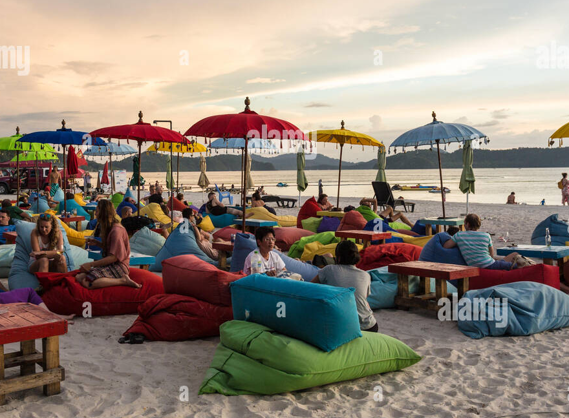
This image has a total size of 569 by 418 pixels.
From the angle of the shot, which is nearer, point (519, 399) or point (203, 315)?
point (519, 399)

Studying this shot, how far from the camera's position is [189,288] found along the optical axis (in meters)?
4.80

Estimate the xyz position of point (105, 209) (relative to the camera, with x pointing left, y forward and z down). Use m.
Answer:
(1.92, 5.67, 0.00)

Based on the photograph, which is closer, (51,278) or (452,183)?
(51,278)

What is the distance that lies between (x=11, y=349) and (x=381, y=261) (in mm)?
4111

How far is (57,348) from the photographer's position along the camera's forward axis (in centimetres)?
347

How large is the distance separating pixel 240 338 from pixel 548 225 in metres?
7.08

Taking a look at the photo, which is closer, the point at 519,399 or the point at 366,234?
the point at 519,399

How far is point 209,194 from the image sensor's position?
533 inches

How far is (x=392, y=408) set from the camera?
3.30 meters

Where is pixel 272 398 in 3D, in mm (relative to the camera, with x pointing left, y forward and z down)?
(76, 3429, 1197)

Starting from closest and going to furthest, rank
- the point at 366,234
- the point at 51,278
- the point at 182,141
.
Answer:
the point at 51,278
the point at 366,234
the point at 182,141

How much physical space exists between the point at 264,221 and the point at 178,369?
6.58m

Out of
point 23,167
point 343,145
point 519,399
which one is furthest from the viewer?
point 23,167

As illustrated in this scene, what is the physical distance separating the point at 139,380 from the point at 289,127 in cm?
473

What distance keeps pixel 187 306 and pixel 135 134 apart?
557cm

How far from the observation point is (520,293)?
4972 millimetres

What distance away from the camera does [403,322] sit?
17.5ft

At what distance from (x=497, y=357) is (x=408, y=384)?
972mm

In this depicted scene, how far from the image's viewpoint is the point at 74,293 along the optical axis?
17.7 ft

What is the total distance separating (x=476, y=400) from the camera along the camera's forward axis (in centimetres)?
342

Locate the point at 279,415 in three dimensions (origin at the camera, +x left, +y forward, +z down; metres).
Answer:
(0.03, 3.19, 1.21)

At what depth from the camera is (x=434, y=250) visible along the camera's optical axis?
627 centimetres
